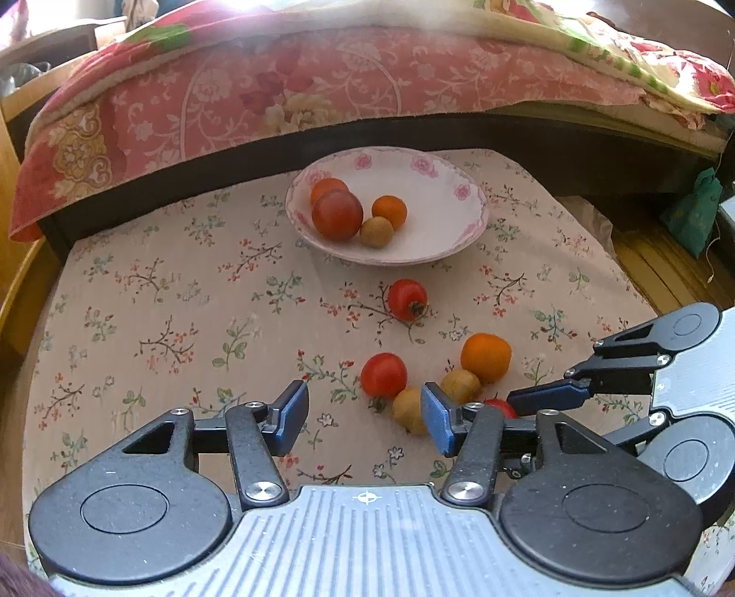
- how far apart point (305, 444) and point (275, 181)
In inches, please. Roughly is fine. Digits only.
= 11
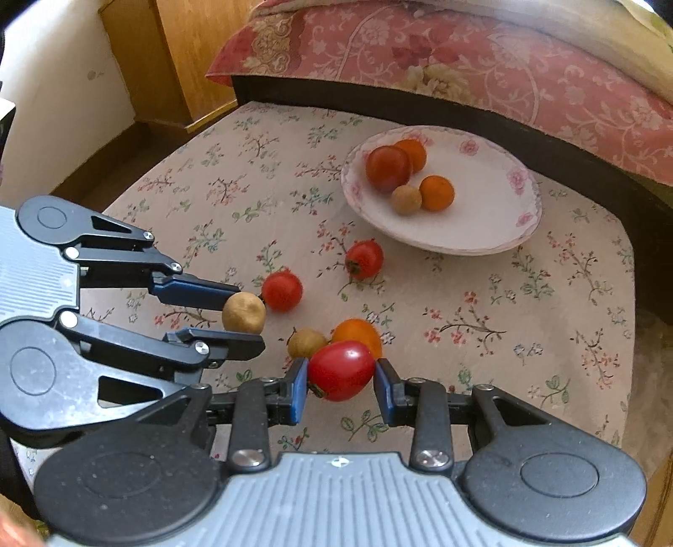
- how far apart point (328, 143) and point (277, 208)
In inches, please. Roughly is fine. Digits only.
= 5
